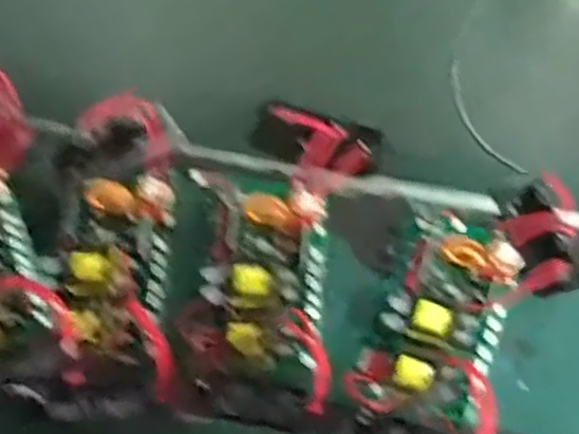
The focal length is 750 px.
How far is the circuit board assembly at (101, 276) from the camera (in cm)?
74.6
